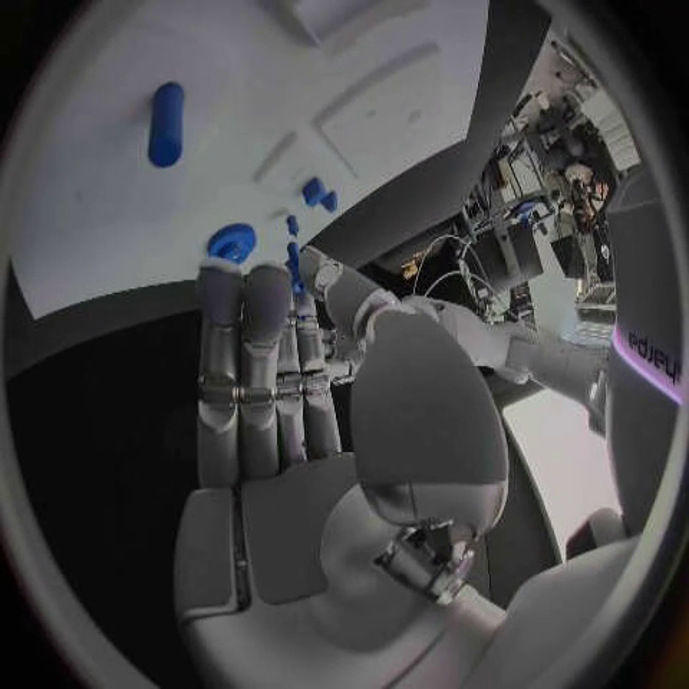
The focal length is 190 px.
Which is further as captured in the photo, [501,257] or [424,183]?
[501,257]

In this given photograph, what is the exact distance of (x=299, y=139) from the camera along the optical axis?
0.127 meters

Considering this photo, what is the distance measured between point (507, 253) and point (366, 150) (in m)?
1.280

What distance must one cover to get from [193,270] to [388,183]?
30.3 centimetres

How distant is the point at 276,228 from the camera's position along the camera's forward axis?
242 millimetres

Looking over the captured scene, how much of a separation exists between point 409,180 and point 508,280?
118.8 centimetres

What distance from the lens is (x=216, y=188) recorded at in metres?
0.128

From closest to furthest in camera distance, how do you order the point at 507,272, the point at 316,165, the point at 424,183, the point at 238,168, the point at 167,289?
the point at 238,168, the point at 316,165, the point at 167,289, the point at 424,183, the point at 507,272

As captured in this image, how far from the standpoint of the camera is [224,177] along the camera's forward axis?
0.403ft

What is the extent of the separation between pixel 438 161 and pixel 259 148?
27.1 cm

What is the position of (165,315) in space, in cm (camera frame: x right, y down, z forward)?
(-31.8, -4.2, 26.8)

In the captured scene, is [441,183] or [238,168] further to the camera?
[441,183]

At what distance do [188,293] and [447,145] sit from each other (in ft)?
1.429

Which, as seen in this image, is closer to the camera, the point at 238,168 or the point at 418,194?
the point at 238,168

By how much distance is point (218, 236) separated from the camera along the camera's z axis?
0.180 meters

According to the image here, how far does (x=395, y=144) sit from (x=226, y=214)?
19.6 centimetres

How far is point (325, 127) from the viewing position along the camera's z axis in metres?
0.123

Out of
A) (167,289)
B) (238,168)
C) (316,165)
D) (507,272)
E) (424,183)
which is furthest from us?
(507,272)

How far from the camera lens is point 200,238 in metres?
0.170

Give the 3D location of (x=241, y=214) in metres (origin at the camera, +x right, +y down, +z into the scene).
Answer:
(-0.107, -0.114, 0.178)

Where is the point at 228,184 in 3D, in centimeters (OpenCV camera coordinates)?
(-9.8, -11.3, 13.3)

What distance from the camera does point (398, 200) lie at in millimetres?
326

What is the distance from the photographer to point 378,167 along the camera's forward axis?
8.06 inches
